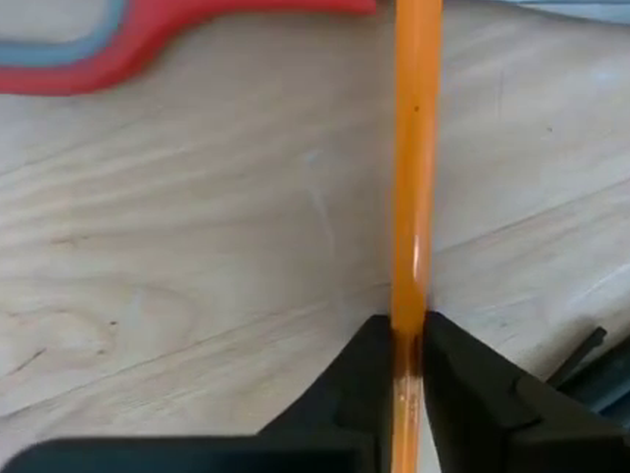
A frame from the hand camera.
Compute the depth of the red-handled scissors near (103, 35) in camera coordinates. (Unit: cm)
The distance from the camera to the red-handled scissors near (103, 35) is 7.8 centimeters.
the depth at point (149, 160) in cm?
The camera depth at point (149, 160) is 8.6 centimeters.
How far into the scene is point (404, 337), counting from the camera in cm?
Looking through the camera, point (404, 337) is about 9.5 centimeters away.
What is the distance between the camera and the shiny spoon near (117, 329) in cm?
This image doesn't seem to have a shiny spoon in it.
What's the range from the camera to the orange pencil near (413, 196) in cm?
The camera is separated from the orange pencil near (413, 196) by 8.5 centimeters.
